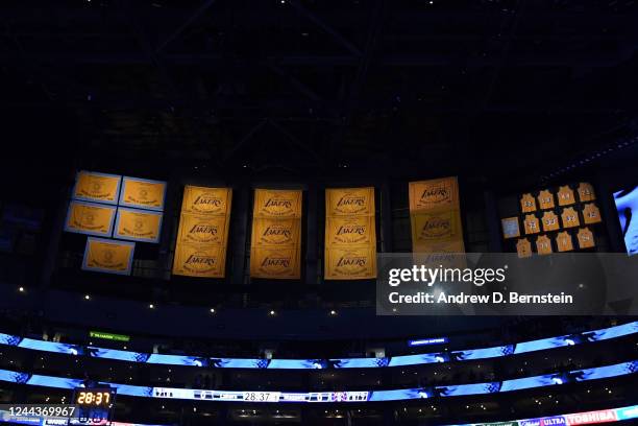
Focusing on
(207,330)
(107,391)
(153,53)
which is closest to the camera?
(107,391)

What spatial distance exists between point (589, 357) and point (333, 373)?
548 inches

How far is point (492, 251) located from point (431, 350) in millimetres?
6694

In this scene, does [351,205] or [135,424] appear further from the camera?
[351,205]

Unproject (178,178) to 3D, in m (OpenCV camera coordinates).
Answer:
(-8.78, -2.19, 32.94)

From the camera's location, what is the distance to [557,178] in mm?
29391

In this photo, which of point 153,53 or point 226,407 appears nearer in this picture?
point 153,53

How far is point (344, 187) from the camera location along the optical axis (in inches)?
1347

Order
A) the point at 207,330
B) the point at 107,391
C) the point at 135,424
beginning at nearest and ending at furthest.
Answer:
the point at 107,391, the point at 135,424, the point at 207,330

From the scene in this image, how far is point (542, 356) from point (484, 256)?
6223 millimetres

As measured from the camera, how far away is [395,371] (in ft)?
102

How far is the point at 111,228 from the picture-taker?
29734 mm

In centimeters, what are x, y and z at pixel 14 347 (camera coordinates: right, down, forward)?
(-1568, 689, 2703)

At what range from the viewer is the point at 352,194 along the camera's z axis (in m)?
31.2

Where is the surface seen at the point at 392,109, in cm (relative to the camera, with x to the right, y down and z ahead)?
(352, -496, 2516)

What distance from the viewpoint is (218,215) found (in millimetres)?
30906

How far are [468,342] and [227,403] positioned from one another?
13655 millimetres

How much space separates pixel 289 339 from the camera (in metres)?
31.3

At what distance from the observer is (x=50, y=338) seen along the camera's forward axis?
1135 inches

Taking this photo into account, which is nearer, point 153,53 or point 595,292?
point 153,53

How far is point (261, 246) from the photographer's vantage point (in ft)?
99.6

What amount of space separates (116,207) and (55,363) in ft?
30.2

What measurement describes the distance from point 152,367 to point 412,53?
873 inches
